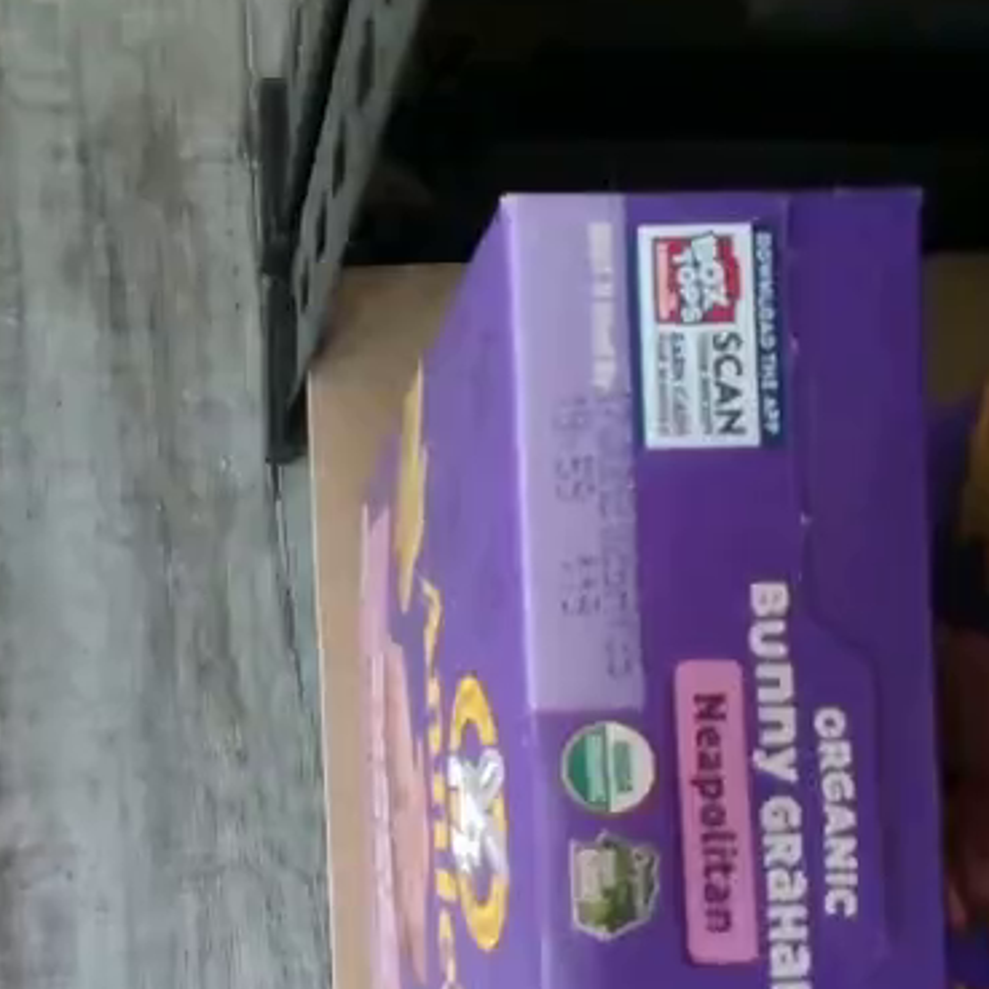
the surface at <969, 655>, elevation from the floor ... 17.8 centimeters
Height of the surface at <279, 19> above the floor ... 0.0 centimeters
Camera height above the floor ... 44.1 centimeters
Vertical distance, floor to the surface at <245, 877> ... 0.0 centimeters
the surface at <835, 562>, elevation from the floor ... 27.5 centimeters
